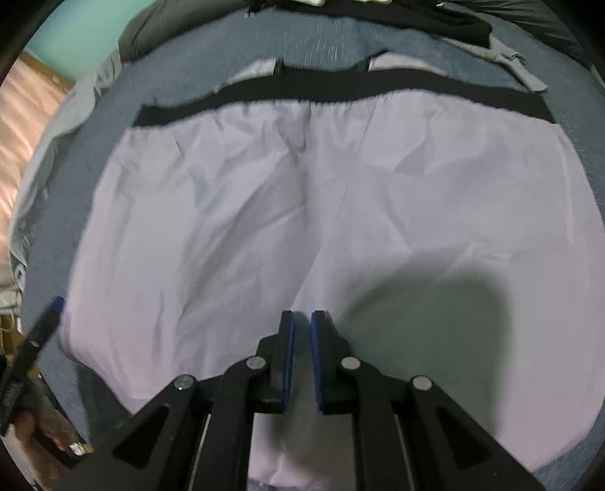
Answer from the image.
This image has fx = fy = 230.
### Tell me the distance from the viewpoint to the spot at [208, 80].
~0.249 m.

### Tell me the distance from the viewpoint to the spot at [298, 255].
~0.133 m.

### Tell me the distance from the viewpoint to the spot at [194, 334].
~0.132 m.

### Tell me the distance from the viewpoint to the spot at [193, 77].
~0.269 m.

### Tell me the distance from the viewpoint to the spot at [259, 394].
~0.072 m.

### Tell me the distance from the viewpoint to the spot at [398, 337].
~0.115 m.

